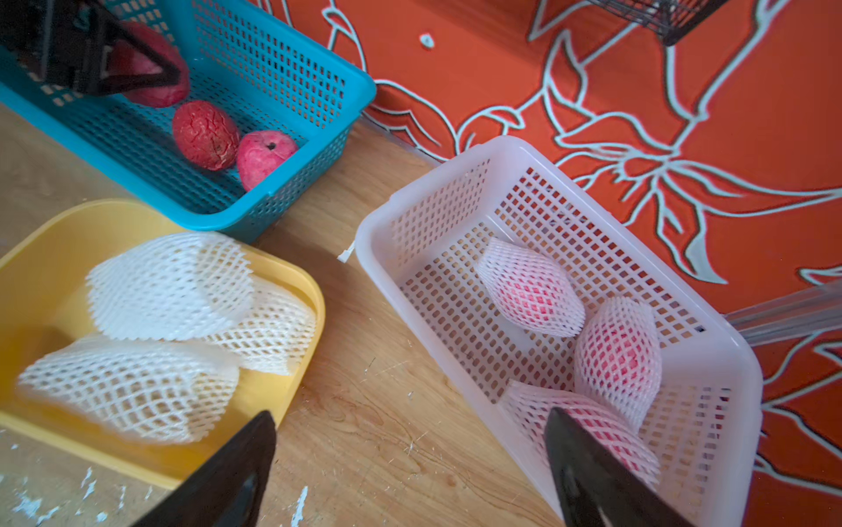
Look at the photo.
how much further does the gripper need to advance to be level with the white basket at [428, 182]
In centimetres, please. 24.0 centimeters
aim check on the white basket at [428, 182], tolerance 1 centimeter no
